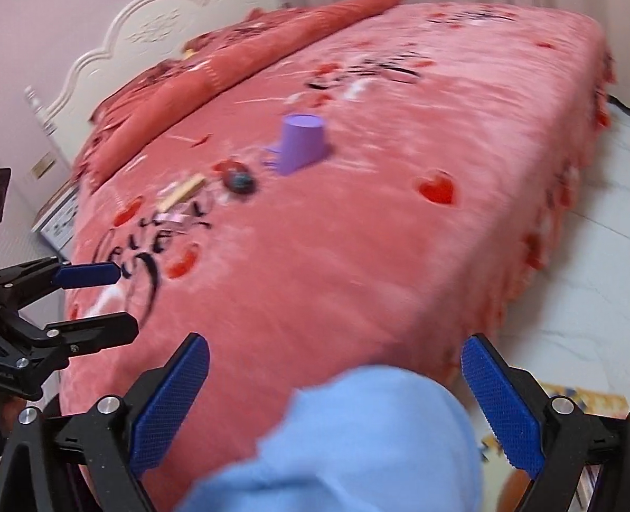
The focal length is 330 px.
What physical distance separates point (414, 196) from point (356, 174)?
0.079 meters

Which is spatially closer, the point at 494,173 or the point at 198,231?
the point at 494,173

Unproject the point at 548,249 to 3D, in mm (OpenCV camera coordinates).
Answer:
(434, -9, 495)

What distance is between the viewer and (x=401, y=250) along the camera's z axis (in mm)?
296

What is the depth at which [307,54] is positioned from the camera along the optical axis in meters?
0.987

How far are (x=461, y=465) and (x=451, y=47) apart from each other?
0.795 m

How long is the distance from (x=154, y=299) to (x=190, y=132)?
603 millimetres

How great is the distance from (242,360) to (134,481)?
8.72 inches

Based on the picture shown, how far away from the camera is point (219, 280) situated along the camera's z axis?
325 mm

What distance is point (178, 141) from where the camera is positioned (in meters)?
0.775

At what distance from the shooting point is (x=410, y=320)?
280 millimetres

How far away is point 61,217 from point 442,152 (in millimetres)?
1920

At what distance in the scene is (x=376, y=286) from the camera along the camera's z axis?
0.932 ft

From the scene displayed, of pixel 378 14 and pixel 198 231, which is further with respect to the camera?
pixel 378 14

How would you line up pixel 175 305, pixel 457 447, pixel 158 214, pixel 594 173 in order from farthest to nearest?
1. pixel 594 173
2. pixel 158 214
3. pixel 175 305
4. pixel 457 447

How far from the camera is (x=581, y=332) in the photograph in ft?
1.878

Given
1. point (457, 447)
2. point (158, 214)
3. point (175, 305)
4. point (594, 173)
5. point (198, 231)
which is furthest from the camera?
point (594, 173)

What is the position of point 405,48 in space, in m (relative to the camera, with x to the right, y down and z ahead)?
(0.223, -0.524, 0.680)

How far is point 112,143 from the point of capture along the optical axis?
0.849 meters

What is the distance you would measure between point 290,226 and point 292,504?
0.261 m

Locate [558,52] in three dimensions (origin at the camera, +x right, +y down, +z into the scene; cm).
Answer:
(52.7, -44.6, 45.6)

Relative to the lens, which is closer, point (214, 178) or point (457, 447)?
point (457, 447)

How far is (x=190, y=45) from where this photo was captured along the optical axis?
1719mm
